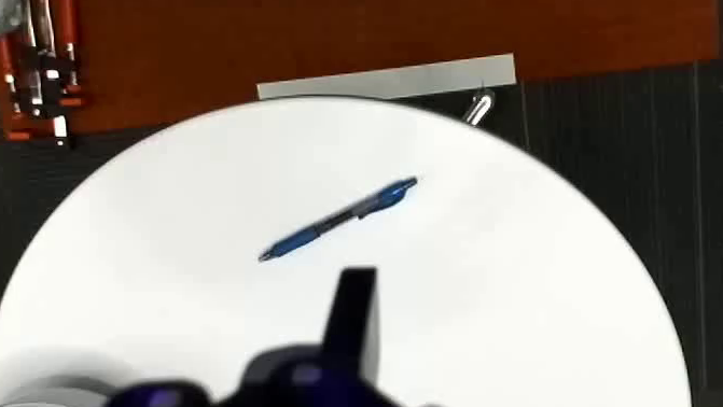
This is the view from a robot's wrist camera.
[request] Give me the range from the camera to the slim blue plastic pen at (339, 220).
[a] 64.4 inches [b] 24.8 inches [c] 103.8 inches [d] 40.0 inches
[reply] [b] 24.8 inches
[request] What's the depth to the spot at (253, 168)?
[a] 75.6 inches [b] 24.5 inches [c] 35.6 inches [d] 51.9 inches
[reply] [b] 24.5 inches
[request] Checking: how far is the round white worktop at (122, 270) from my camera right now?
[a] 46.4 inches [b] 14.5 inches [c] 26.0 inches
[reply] [c] 26.0 inches
